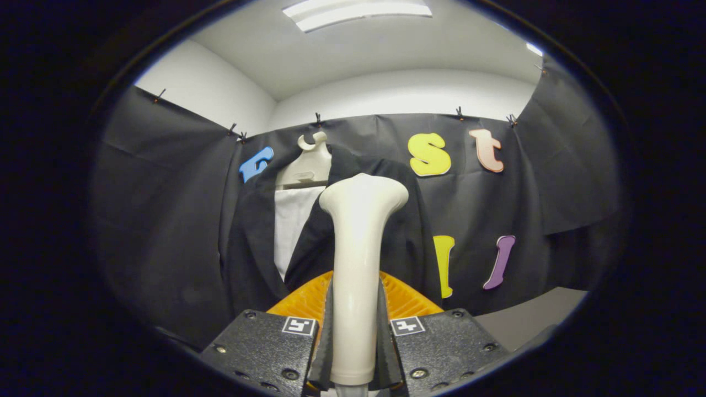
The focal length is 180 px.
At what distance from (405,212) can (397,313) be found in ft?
0.698

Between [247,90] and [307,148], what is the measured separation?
2.086m

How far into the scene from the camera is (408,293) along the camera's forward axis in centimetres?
9.4

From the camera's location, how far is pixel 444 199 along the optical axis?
2.247 feet

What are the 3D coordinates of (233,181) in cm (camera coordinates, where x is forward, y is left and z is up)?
(89.4, 77.3, 13.7)

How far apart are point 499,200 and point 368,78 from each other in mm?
1653

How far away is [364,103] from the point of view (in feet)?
3.892

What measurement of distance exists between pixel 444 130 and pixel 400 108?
409mm

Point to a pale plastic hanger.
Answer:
[309,163]

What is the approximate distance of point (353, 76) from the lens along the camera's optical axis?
149.3 cm

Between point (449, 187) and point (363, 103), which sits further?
point (363, 103)

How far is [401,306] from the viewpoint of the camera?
8.1 cm

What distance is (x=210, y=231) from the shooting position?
2.301ft

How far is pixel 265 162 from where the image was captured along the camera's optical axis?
0.905 metres

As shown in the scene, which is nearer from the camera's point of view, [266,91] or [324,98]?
[324,98]

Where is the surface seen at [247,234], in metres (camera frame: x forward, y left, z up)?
(0.288, 0.212, -0.073)

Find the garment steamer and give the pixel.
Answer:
(357,259)

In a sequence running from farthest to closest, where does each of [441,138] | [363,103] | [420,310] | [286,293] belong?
[363,103], [441,138], [286,293], [420,310]

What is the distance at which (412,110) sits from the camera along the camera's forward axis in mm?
965

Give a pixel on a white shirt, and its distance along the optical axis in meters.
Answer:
(292, 226), 0.299 meters

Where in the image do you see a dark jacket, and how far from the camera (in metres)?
(251, 247), 0.277 metres
